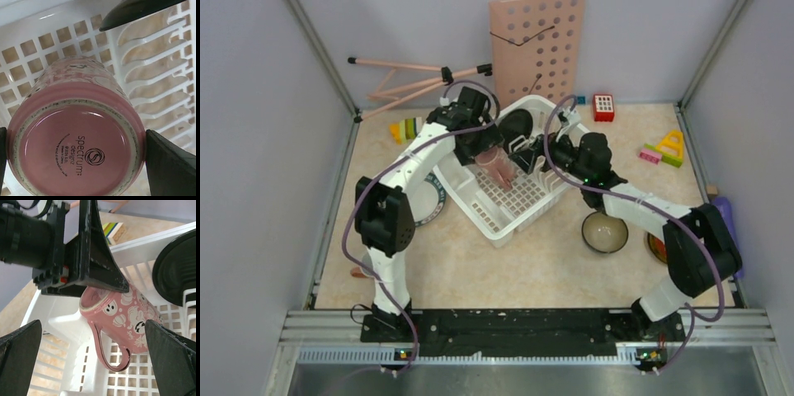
Is the point at <186, 22> nearer to the camera than the pink cup located at <74, 144>, or the other way round? -> The pink cup located at <74, 144>.
From the camera, how far is the point at <59, 143>? -> 13.2 cm.
Depth to the point at <12, 167>, please. -> 13.5 cm.
For the log: distance between the pink cup located at <74, 144> and the point at <59, 143>? -> 0.9 cm.
Give an estimate of the distance between the point at <186, 22> and the point at <87, 182>. -> 25.6 cm.
